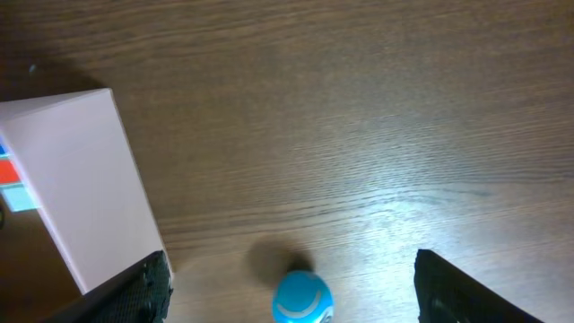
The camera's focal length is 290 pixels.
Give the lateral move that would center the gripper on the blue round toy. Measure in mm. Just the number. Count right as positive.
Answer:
+16
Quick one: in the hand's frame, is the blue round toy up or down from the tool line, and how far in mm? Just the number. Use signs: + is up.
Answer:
-146
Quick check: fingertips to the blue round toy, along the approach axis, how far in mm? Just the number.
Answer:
105
